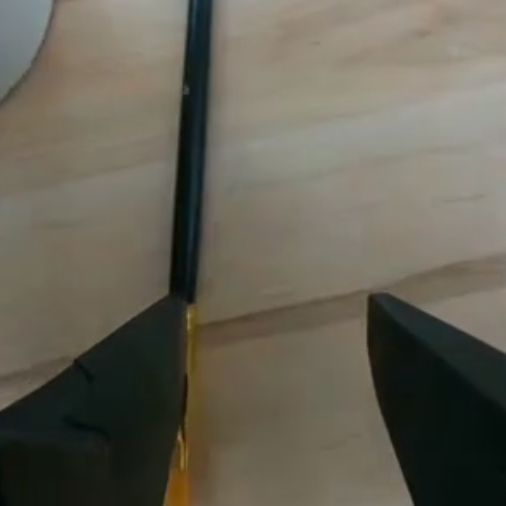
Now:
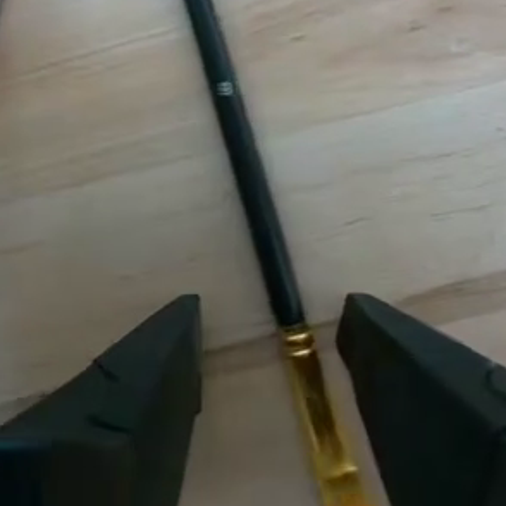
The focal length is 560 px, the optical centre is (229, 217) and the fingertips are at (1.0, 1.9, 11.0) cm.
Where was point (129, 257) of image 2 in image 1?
[162, 234]
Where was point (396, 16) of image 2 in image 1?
[405, 24]
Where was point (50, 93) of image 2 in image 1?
[97, 89]
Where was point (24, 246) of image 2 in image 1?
[70, 224]
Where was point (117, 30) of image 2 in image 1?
[159, 34]
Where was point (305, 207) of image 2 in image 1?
[319, 193]
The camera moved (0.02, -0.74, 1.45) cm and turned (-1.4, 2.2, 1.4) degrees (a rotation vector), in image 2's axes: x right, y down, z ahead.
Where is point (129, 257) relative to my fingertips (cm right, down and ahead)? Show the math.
Match in image 1: (162, 234)
Lens distortion: small
Without the rotation = (162, 234) rotated by (1.4, -2.2, -1.4) degrees = (140, 222)
Shift in y = 222 - 257 = -35 px
Pixels from centre = 222 - 217 = 5 px
Depth = (focal length * move down - pixels from centre * move ahead) / shift = (560 * (-0.74) - 5 * 1.45) / (-35) = (-414.4 - 7.25) / (-35) = -421.65 / (-35) = 12.0 cm
Right of the camera = (x - centre x) * depth / focal length = (129 - 229) * 12.0 / 560 = -2.1 cm
Down from the camera = (y - centre y) * depth / focal length = (257 - 217) * 12.0 / 560 = 0.9 cm
From the fingertips = (right, down, depth) - fingertips = (-2.1, 0.9, 12.0) - (1.0, 1.9, 11.0) = (-3.1, -1.0, 1.0) cm
Between the fingers? maybe
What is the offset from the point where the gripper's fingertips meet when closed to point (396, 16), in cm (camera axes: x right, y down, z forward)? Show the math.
Match in image 1: (405, 24)
Lens distortion: small
Without the rotation = (405, 24) rotated by (1.4, -2.2, -1.4) degrees = (378, 7)
Shift in x = 378 - 396 = -18 px
Pixels from centre = 378 - 229 = 149 px
Depth = (focal length * move right - pixels from centre * move ahead) / shift = (560 * 0.02 - 149 * 1.45) / (-18) = (11.2 - 216.05) / (-18) = -204.85 / (-18) = 11.4 cm
Right of the camera = (x - centre x) * depth / focal length = (396 - 229) * 11.4 / 560 = 3.4 cm
Down from the camera = (y - centre y) * depth / focal length = (16 - 217) * 11.4 / 560 = -4.1 cm
From the fingertips = (right, down, depth) - fingertips = (3.4, -4.1, 11.4) - (1.0, 1.9, 11.0) = (2.4, -6.0, 0.4) cm
Between the fingers? no
